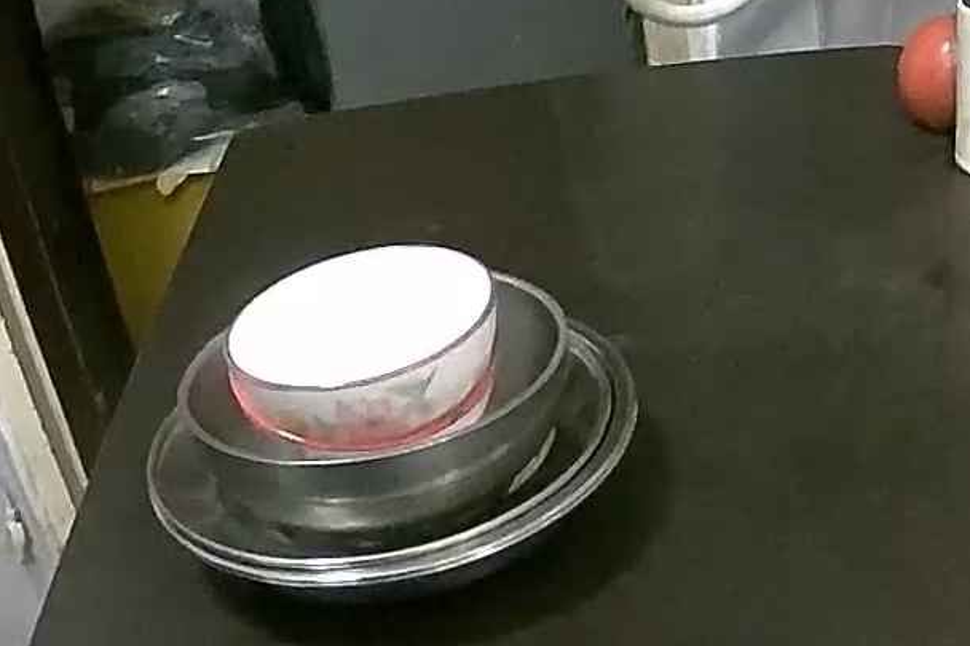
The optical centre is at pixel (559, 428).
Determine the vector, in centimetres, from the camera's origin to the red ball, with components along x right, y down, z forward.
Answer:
(21.0, -19.0, 63.3)
